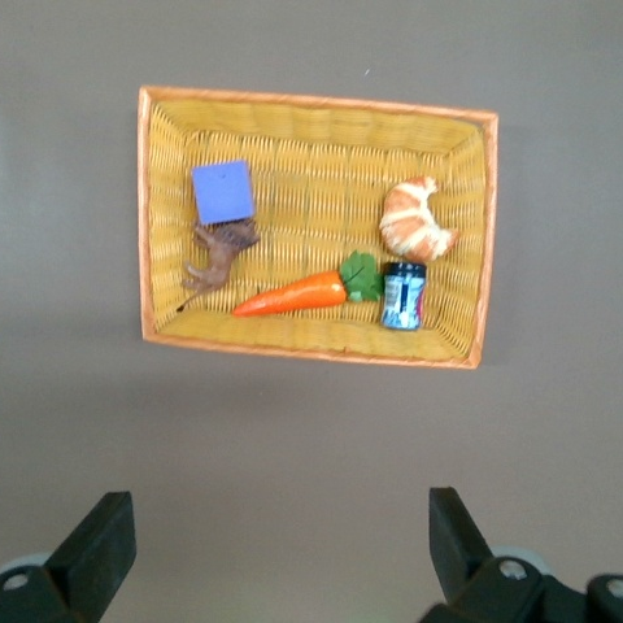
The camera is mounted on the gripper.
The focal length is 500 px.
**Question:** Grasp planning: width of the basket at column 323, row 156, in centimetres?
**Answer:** 39.5 cm

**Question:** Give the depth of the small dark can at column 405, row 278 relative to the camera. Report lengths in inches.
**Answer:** 22.9 in

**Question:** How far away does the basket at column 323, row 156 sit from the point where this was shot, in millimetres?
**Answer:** 603 mm

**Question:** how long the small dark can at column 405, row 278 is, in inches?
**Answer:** 3.0 in

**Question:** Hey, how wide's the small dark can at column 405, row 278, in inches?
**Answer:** 1.7 in

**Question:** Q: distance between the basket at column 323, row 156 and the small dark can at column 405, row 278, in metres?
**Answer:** 0.177 m

